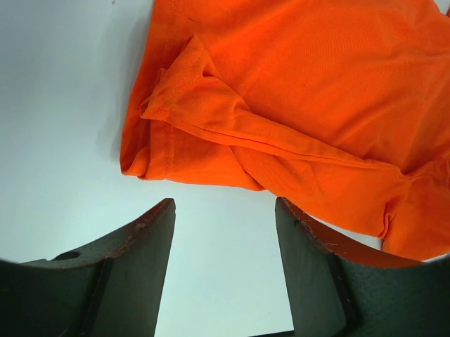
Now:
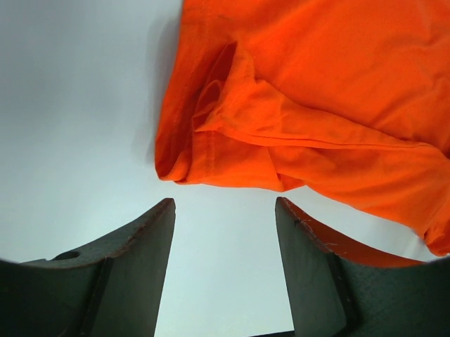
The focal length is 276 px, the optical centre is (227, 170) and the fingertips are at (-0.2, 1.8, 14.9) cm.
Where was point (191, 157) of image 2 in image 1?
[149, 152]
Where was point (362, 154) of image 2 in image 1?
[323, 167]
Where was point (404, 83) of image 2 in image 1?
[365, 99]
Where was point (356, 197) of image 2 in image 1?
[318, 206]
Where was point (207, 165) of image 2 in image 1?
[167, 161]
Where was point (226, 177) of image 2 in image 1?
[188, 174]
